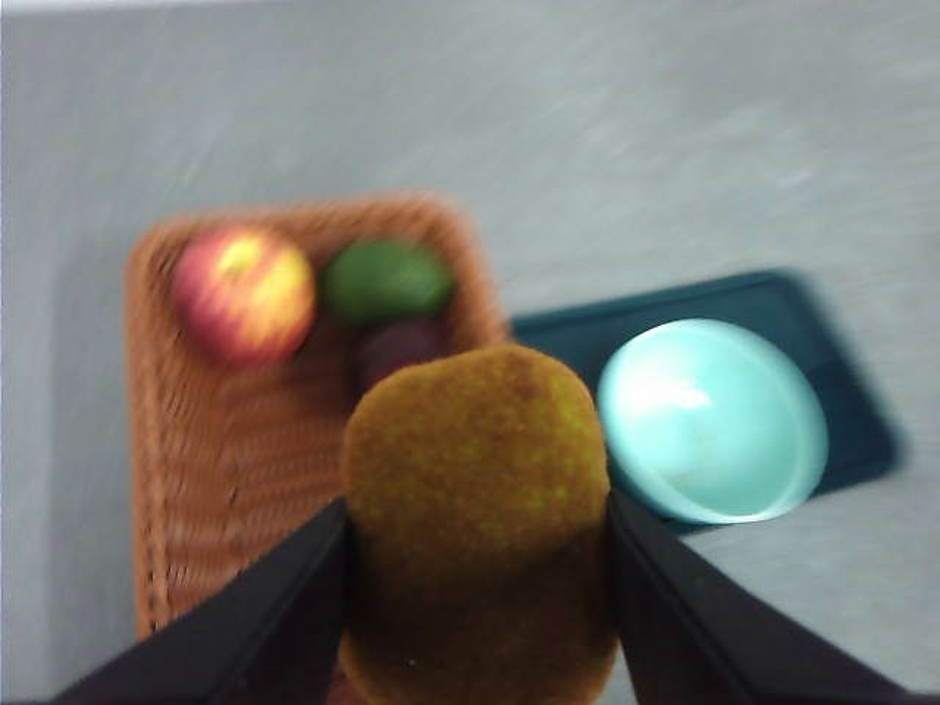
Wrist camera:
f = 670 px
Which direction and how far sideways to align the fingertips with the dark tray at (x=768, y=301)?
Answer: right 8.3 inches
Quick check: fingertips to the woven basket at (x=237, y=447), along the approach axis, how far?
Answer: 9.1 inches
How far should I advance the hand so its fingertips are level with the green bowl at (x=716, y=432)?
Answer: 11.1 inches
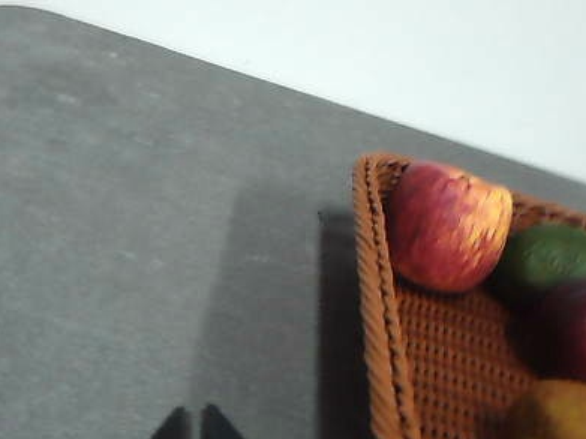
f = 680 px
Which direction and how far sideways to align the fingertips with the basket at (x=447, y=375)?
Answer: right 4.9 inches
Quick check: fingertips to the basket at (x=447, y=375), along the approach axis, how far?
Answer: 7.8 inches
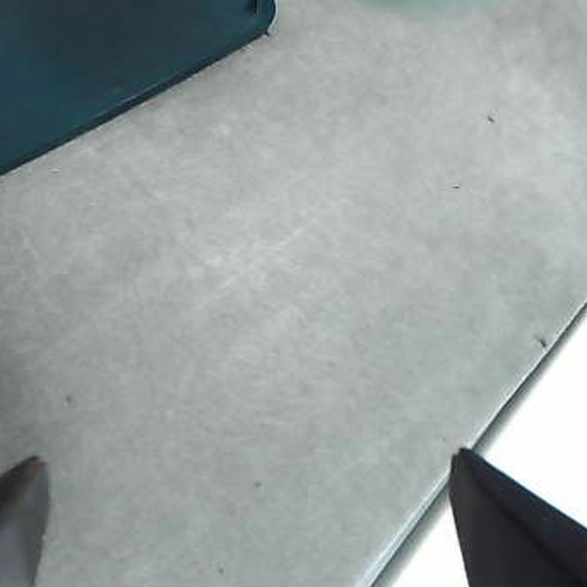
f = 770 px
Which direction and how far sideways to align the fingertips with the dark tray at (x=17, y=9)?
Answer: left 4.8 inches
Quick check: fingertips to the dark tray at (x=17, y=9), along the approach axis, how far?
Answer: 12.7 inches
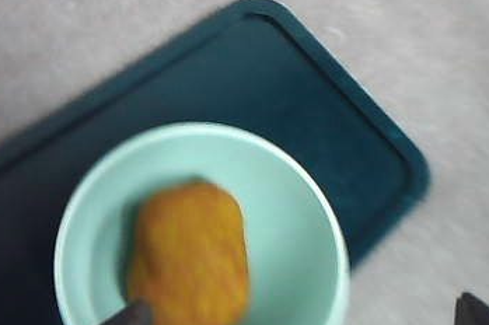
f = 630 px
Which direction and how far sideways to align the fingertips with the brown fruit at (x=188, y=269)?
Answer: left 2.1 inches
Quick check: fingertips to the brown fruit at (x=188, y=269), along the approach axis, how far?
Answer: 5.5 inches
